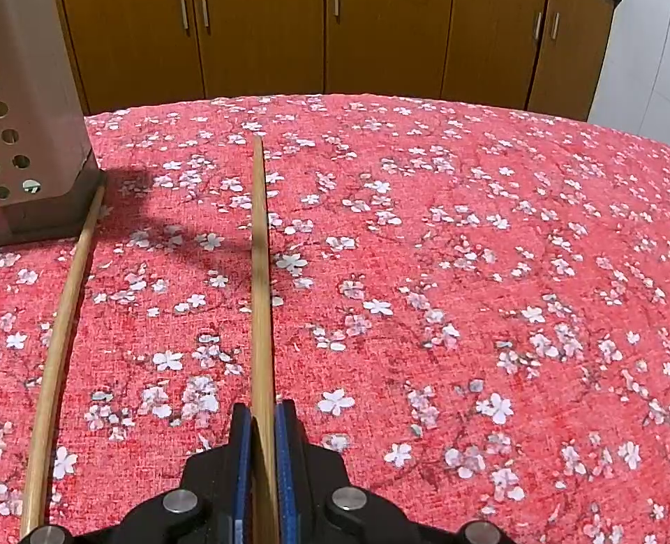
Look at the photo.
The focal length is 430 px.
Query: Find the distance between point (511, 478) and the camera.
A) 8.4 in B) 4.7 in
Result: B
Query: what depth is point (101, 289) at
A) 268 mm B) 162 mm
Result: B
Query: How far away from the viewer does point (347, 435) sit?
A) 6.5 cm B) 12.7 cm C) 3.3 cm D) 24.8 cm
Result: B
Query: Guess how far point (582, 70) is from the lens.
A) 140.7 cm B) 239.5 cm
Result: A
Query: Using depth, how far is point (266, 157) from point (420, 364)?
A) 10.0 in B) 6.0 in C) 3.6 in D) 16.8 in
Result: B
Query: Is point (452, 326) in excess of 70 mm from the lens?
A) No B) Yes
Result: B
